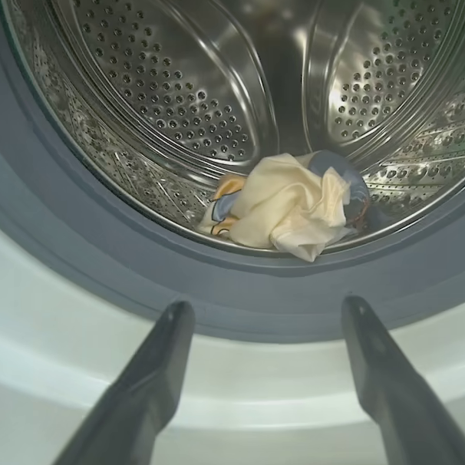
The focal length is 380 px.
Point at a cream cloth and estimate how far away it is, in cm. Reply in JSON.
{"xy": [290, 201], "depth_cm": 26.8}
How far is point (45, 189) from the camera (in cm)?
18.2
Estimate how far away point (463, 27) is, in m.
0.446
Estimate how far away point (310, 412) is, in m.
0.282
